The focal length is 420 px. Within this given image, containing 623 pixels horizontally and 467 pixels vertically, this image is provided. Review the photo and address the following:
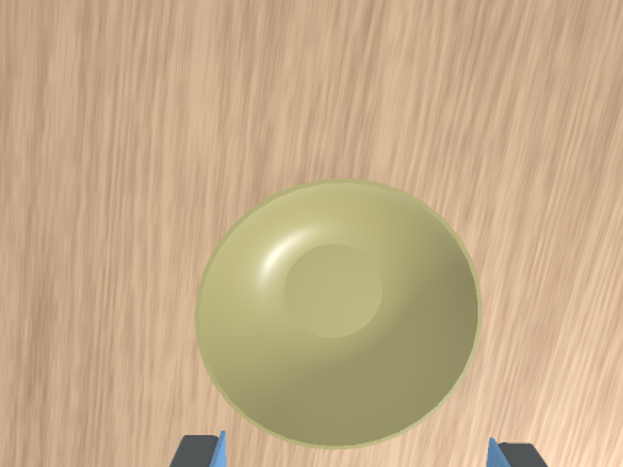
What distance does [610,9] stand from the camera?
298mm

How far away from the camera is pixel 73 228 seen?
12.62 inches

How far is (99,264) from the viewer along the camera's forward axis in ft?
1.073

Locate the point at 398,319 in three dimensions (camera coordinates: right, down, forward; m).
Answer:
(0.069, 0.068, 0.333)

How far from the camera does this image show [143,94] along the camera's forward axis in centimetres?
30.2

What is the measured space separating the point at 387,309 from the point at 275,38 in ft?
0.729

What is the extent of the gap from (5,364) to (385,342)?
30.5 centimetres

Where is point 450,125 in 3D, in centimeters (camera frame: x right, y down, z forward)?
(10.5, -8.2, 31.2)

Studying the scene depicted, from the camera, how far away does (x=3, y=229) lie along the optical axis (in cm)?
31.9

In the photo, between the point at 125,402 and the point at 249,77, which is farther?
the point at 125,402

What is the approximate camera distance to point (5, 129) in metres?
0.304

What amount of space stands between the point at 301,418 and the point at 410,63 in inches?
10.69

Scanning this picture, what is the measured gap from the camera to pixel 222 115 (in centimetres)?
30.6

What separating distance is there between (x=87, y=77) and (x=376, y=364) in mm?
304

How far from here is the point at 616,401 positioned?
365 millimetres
